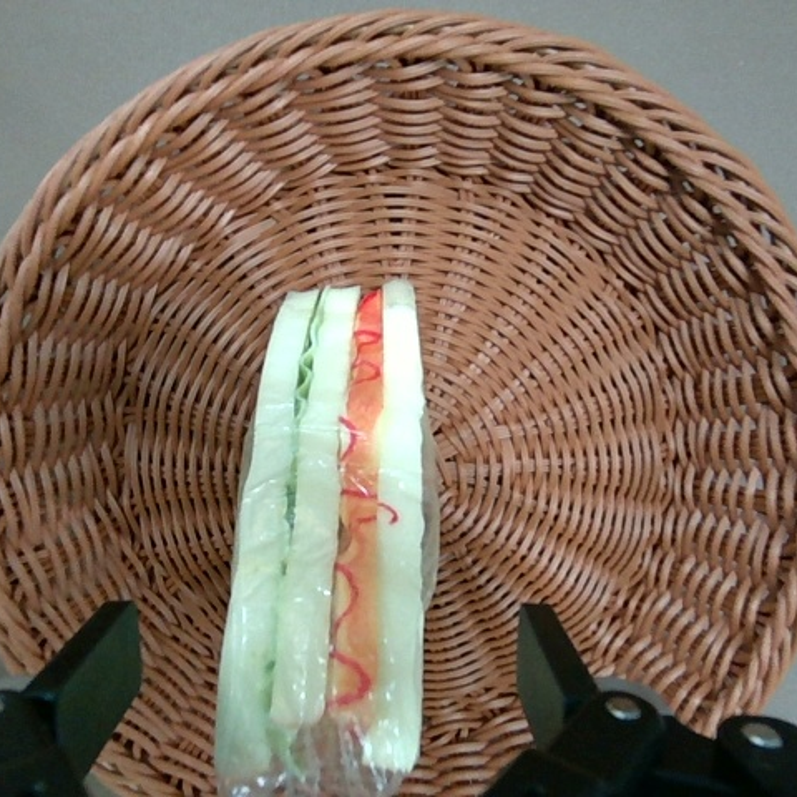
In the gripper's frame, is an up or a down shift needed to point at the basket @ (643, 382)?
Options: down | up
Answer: up
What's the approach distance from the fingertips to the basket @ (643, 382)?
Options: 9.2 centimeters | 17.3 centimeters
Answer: 9.2 centimeters
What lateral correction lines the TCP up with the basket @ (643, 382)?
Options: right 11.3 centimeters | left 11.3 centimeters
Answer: right 11.3 centimeters
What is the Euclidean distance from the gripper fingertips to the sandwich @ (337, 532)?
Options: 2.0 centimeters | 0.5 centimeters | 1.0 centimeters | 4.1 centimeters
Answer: 2.0 centimeters
